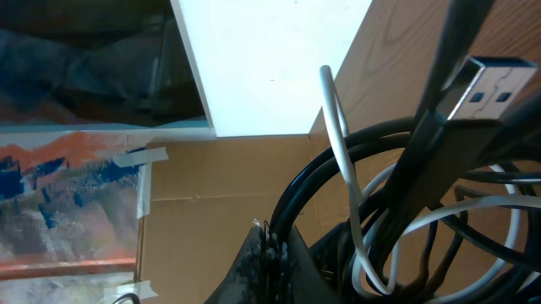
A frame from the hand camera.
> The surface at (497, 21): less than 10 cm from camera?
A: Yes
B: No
B: No
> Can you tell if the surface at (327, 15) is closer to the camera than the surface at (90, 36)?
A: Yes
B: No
A: Yes
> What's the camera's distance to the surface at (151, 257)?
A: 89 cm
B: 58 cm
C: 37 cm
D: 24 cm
A: 89 cm
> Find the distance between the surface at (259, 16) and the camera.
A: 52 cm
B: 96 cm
A: 52 cm
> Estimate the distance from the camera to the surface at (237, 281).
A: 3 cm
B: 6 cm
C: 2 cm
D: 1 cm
B: 6 cm
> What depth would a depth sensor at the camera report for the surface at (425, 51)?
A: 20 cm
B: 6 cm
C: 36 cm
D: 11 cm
C: 36 cm
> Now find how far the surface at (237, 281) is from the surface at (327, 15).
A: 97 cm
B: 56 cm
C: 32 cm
B: 56 cm
